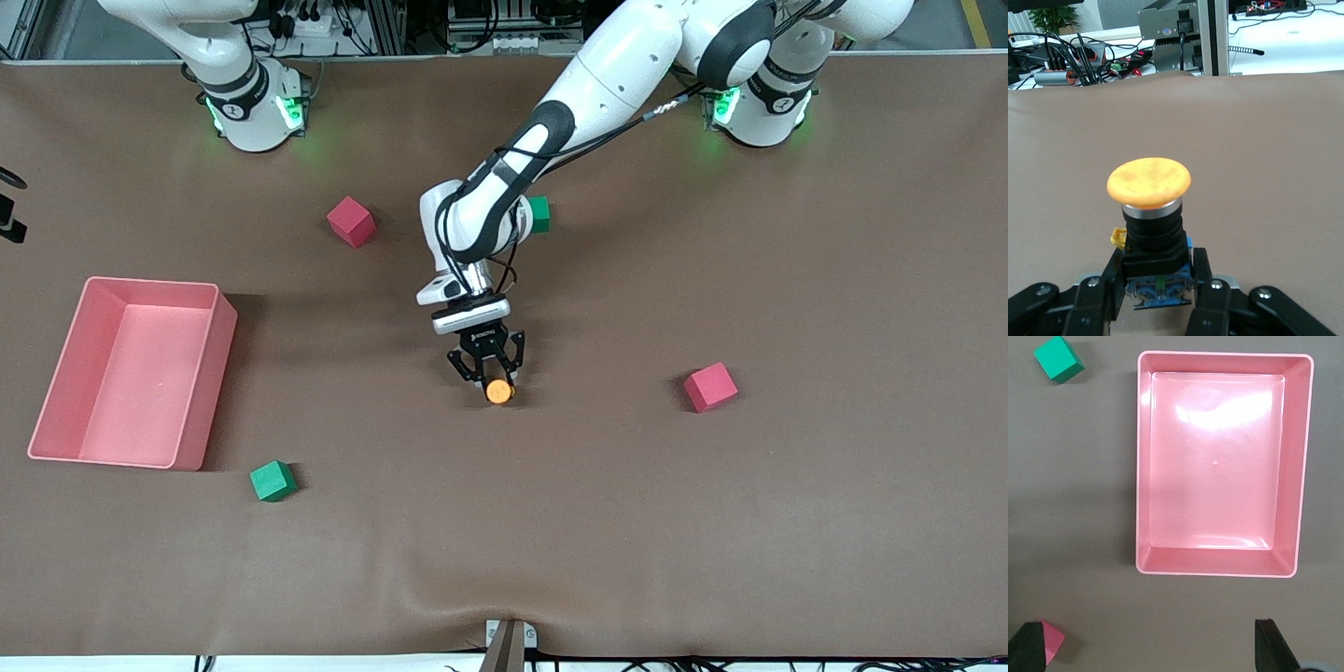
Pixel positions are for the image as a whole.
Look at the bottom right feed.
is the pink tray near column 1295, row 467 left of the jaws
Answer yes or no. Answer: no
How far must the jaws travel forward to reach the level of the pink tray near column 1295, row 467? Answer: 14.9 in
